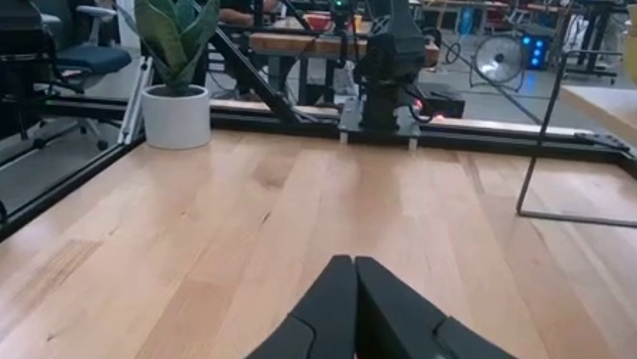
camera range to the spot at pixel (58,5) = 2473 millimeters
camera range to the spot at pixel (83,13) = 2724 millimeters
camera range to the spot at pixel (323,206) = 554 millimeters
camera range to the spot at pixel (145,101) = 662 millimeters
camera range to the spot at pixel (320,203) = 562 millimeters
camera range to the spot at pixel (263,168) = 645 millimeters
